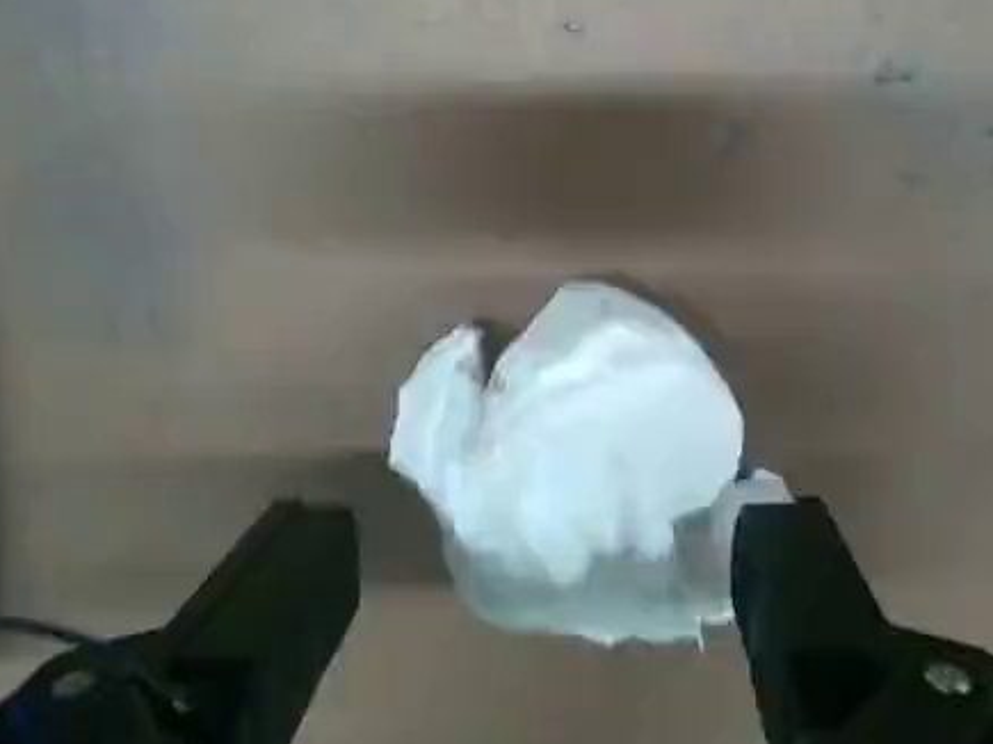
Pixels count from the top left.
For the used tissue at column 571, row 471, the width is 6.1 cm.
